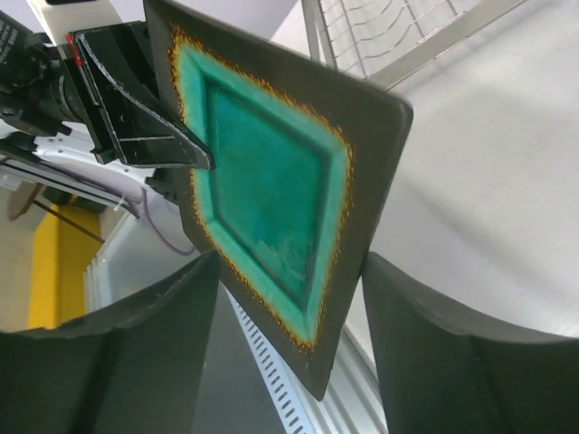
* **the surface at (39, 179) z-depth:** 773 millimetres.
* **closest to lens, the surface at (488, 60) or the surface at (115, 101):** The surface at (115, 101).
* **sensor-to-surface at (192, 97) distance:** 232 millimetres.
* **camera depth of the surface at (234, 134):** 210 millimetres.
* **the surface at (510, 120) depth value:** 377 millimetres.
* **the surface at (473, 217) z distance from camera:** 370 millimetres.
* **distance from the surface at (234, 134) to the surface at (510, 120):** 323 millimetres.
